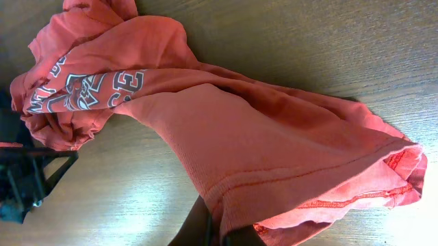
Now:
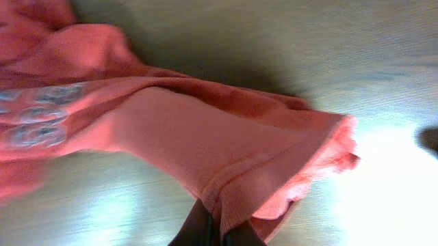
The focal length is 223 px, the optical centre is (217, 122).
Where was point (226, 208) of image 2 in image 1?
on the gripper
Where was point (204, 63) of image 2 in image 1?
[258, 63]
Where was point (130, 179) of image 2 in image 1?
[173, 170]
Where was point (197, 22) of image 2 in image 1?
[254, 21]
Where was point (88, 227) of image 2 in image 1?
[131, 209]
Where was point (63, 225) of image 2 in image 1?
[110, 205]
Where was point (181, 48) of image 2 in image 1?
[235, 47]
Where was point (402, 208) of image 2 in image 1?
out of view
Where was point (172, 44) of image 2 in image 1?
[227, 43]
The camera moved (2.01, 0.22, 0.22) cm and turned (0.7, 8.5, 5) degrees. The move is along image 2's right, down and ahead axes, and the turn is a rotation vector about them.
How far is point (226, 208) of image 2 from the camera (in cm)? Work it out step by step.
Match in image 1: it moves with the camera, so can't triangulate
Depth by eye ≈ 7.5 cm
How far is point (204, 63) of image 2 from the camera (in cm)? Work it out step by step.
Match in image 1: (258, 63)
Lens distortion: small
With the camera's turn undone = (258, 63) rotated by (-0.7, -8.5, -5) degrees = (219, 65)
Disparity in x = 219 - 204 = 15 px
Pixels from centre = 219 - 217 = 2 px
Depth = (focal length × move right - pixels from centre × move ahead) / disparity = (223 × 2.01 - 2 × 0.22) / 15 = (448.23 - 0.44) / 15 = 447.79 / 15 = 29.9 cm
